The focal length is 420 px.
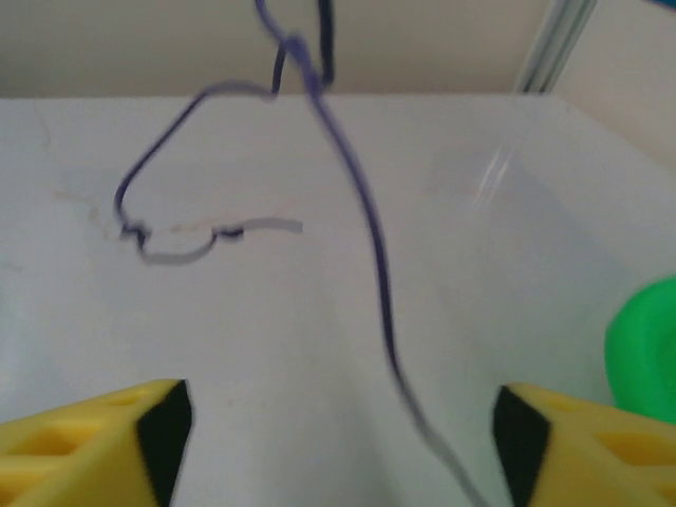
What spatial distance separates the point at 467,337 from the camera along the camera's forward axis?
25.2cm

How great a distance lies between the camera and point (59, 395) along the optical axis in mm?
195

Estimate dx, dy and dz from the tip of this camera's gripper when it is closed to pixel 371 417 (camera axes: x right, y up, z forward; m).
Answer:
(0.016, -0.049, 0.114)

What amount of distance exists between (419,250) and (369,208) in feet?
0.18

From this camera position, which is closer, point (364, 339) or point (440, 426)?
point (440, 426)

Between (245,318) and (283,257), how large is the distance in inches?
2.17

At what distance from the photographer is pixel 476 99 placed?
0.52 meters

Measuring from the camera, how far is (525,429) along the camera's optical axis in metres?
0.08

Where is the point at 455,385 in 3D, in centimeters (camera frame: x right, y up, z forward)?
(6.6, -7.2, 22.8)

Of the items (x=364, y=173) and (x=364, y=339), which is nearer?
(x=364, y=339)

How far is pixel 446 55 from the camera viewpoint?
0.55m

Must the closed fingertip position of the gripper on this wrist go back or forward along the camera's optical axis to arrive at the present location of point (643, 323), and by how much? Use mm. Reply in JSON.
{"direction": "forward", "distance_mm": 54}

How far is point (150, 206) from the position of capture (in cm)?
29.7

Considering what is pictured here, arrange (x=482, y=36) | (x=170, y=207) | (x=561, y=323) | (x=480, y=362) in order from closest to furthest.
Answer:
1. (x=480, y=362)
2. (x=561, y=323)
3. (x=170, y=207)
4. (x=482, y=36)

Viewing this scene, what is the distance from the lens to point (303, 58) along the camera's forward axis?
0.48 meters

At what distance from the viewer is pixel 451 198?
35.5 cm

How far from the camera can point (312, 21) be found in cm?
46.2

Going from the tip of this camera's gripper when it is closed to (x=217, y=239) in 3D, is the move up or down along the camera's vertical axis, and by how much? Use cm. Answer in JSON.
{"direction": "up", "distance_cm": 4.3}

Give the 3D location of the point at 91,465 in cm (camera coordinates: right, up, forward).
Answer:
(-3.6, -3.1, 6.0)

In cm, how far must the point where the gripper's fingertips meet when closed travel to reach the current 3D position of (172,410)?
3.6

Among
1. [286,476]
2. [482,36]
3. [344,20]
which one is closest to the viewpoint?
[286,476]

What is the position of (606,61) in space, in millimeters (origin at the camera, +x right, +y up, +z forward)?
(337, 239, 511)

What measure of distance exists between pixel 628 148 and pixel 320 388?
47.4 cm

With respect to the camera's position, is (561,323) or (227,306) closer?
(227,306)

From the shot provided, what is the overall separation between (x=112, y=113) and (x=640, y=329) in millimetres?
421

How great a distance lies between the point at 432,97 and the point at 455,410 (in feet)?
1.30

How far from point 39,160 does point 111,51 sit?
0.17 metres
